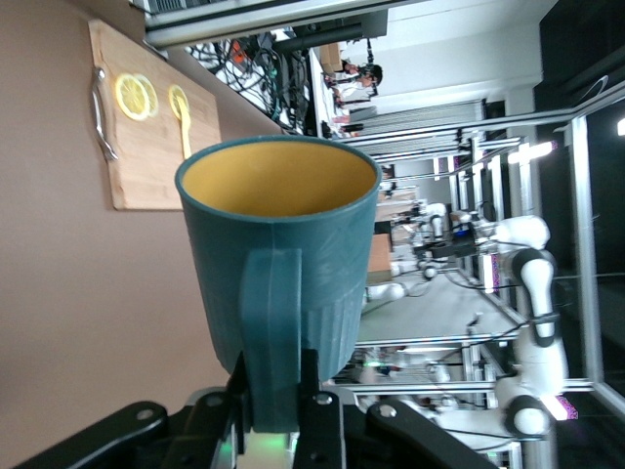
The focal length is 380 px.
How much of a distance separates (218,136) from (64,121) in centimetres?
34.8

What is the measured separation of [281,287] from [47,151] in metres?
0.40

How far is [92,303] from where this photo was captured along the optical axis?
0.42 metres

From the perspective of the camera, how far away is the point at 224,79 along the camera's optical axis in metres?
0.84

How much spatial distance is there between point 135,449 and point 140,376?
1.428ft

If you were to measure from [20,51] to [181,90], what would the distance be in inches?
10.50

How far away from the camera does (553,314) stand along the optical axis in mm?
906

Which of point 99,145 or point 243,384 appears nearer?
point 243,384

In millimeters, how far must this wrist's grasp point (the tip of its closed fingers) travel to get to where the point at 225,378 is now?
593

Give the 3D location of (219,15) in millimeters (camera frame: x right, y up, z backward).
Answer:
(-142, 329, -553)

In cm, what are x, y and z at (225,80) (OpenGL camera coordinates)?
(-20.2, 35.3, -84.1)

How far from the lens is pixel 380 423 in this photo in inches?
4.32

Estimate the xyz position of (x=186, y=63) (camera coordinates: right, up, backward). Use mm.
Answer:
(-233, 315, -675)

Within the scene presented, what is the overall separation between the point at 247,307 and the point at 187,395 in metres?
0.55

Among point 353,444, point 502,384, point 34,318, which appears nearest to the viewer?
point 353,444

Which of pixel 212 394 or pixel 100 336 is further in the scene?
pixel 100 336

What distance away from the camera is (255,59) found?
38.58 inches

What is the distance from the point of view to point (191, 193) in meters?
0.15

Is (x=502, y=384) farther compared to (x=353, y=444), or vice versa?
(x=502, y=384)

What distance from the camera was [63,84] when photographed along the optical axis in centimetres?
41.8

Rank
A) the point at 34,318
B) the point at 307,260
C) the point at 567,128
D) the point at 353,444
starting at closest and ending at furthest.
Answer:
the point at 353,444, the point at 307,260, the point at 34,318, the point at 567,128

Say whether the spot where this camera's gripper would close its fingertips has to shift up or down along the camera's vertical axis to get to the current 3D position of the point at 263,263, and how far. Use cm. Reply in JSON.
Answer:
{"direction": "up", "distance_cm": 5.4}

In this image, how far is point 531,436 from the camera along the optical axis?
93.2 cm

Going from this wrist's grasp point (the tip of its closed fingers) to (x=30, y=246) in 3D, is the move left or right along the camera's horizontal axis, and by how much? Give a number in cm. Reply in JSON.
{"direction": "left", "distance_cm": 26.3}

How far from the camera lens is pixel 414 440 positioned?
104 millimetres

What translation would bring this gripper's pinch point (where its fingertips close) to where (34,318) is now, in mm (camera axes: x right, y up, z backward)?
(-257, -13, -192)

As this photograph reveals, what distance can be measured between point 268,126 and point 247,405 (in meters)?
1.06
